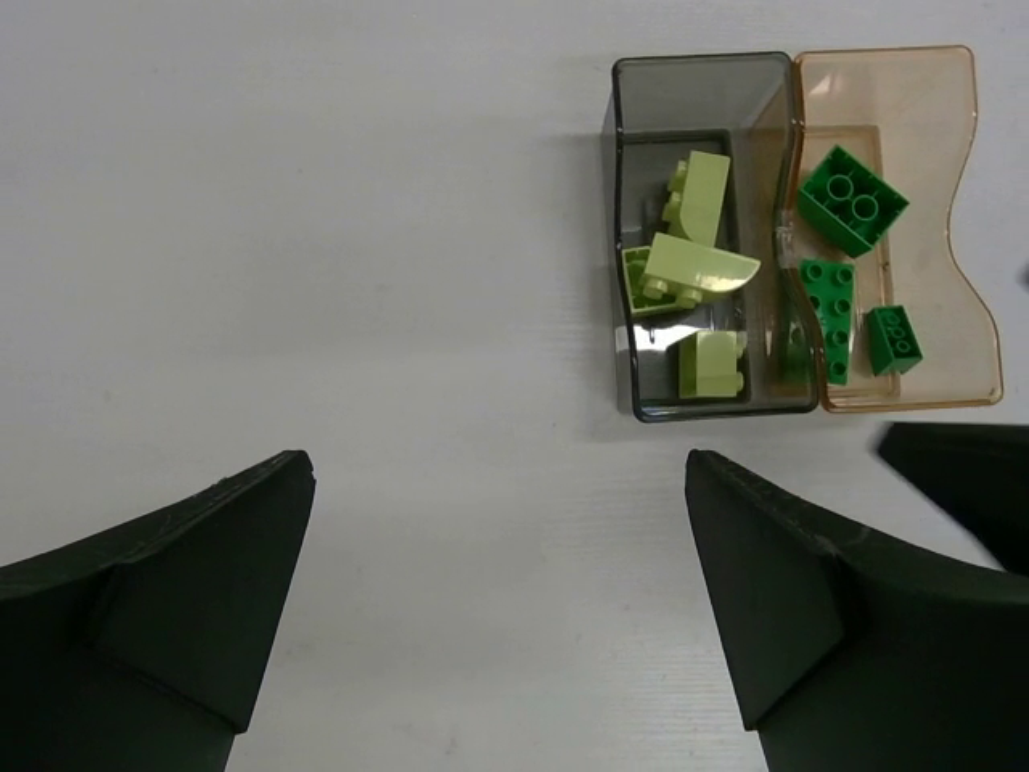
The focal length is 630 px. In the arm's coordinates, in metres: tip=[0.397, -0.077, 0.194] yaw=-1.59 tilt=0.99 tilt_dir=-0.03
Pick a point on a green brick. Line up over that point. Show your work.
Green brick: pixel (692, 213)
Where the gripper would land: (504, 461)
Gap right in the picture ≈ 0.092 m
Gap up in the picture ≈ 0.118 m
Picture right, in the arm's axes = (cos(yaw), sin(yaw)) = (cos(-1.59), sin(-1.59)) = (-0.019, -1.000)
Picture up, in the arm's axes = (-sin(yaw), cos(yaw)) = (1.000, -0.019)
Move = gap right × picture right + gap up × picture up = 0.092 × (-0.019, -1.000) + 0.118 × (1.000, -0.019) = (0.116, -0.094) m
New position = tip + move = (0.397, -0.077) + (0.116, -0.094) = (0.513, -0.171) m
Distance to move = √(0.116² + (-0.094)²) = 0.149 m
Already lined up (within 0.02 m)? 0.149 ≥ 0.02, so no
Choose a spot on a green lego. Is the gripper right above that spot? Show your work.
Green lego: pixel (848, 205)
Where the gripper would land: (504, 461)
Gap right in the picture ≈ 0.176 m
Gap up in the picture ≈ 0.126 m
Picture right, in the arm's axes = (cos(yaw), sin(yaw)) = (cos(-1.59), sin(-1.59)) = (-0.019, -1.000)
Picture up, in the arm's axes = (-sin(yaw), cos(yaw)) = (1.000, -0.019)
Move = gap right × picture right + gap up × picture up = 0.176 × (-0.019, -1.000) + 0.126 × (1.000, -0.019) = (0.123, -0.178) m
New position = tip + move = (0.397, -0.077) + (0.123, -0.178) = (0.520, -0.255) m
Distance to move = √(0.123² + (-0.178)²) = 0.216 m
Lined up (within 0.02 m)? 0.216 ≥ 0.02, so no
